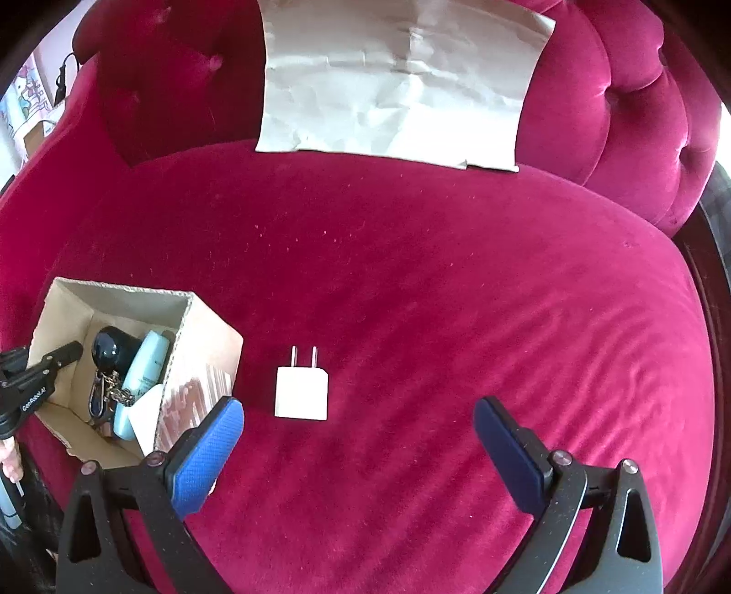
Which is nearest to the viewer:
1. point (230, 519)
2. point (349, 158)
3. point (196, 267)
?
point (230, 519)

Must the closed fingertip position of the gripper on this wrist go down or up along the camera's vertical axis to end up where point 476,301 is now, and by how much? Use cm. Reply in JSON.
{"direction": "up", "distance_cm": 4.2}

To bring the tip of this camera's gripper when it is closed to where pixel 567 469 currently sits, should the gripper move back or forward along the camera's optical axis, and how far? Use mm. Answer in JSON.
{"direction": "back", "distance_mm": 75}

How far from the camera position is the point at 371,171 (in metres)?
0.252

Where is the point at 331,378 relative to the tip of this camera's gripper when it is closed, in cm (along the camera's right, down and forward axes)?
(-2.1, 0.7, 4.2)

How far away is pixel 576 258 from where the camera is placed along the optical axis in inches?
8.49

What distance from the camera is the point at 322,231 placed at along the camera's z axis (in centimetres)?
21.9

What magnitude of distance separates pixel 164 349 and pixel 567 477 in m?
0.239

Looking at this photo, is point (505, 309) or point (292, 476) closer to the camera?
point (292, 476)

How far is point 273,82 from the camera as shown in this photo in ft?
0.728

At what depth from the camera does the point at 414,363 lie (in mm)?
175

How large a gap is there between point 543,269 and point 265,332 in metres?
0.235

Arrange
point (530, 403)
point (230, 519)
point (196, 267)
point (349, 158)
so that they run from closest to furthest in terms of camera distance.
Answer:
point (230, 519) → point (530, 403) → point (196, 267) → point (349, 158)

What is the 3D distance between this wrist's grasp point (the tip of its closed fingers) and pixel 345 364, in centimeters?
4.7

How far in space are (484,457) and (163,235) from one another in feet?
1.153

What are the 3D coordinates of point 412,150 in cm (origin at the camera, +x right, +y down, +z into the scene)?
(5.5, -17.6, 26.8)

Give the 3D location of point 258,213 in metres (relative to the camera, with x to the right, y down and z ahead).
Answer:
(-0.097, -0.089, 0.235)

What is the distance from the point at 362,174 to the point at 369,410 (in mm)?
212

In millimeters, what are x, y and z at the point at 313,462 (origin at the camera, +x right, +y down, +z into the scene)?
(-30, 92, 149)

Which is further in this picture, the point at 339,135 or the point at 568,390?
the point at 339,135

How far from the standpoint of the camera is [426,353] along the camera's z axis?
0.584 ft

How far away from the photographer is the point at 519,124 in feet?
0.774

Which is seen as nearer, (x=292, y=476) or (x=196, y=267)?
(x=292, y=476)

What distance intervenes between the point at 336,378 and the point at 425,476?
8.5 centimetres

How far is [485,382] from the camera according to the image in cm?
17.0

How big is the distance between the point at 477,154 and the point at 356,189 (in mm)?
152

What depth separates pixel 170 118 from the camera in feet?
0.863
